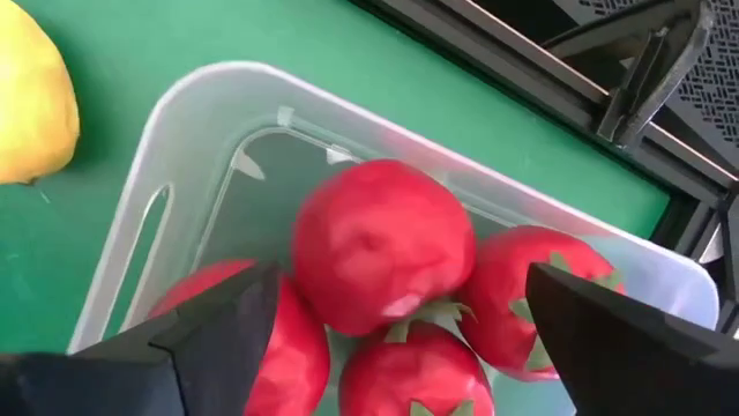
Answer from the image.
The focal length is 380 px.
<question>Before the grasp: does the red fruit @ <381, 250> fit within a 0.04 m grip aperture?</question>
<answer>No.</answer>
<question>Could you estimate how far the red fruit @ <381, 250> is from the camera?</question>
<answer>Approximately 0.118 m.</answer>
